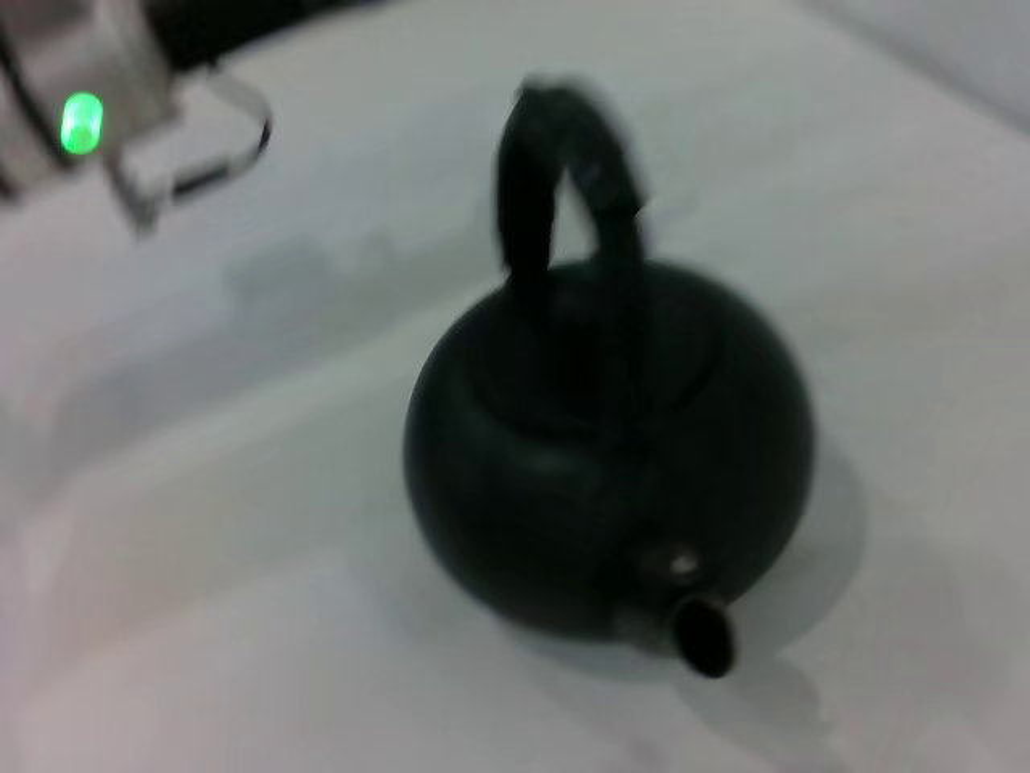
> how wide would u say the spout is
1.5 cm.
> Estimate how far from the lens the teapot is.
25.2 cm.
